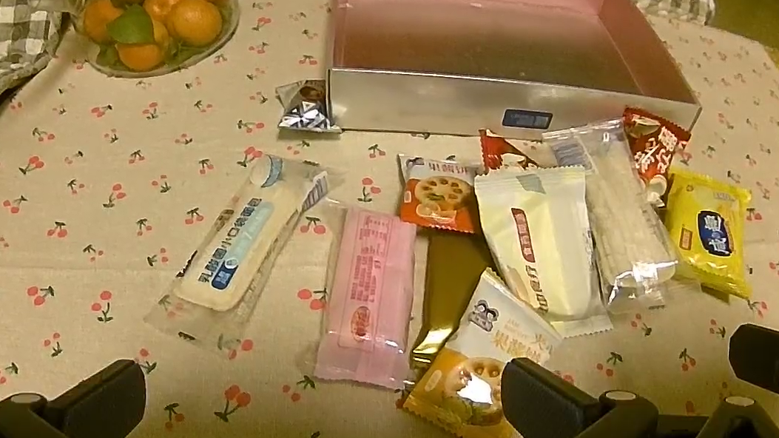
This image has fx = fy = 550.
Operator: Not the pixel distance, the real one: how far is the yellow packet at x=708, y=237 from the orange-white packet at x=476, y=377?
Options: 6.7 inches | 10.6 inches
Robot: 6.7 inches
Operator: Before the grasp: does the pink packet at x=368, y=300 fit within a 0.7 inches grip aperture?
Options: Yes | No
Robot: No
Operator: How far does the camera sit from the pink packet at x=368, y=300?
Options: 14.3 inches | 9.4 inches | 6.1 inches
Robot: 9.4 inches
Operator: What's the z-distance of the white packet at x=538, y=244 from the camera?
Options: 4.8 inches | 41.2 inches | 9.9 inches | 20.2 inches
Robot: 9.9 inches
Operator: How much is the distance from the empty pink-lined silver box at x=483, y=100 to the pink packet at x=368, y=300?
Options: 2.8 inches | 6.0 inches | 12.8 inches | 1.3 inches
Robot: 6.0 inches
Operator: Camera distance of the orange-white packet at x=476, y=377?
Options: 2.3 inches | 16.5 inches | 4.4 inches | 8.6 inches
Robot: 8.6 inches
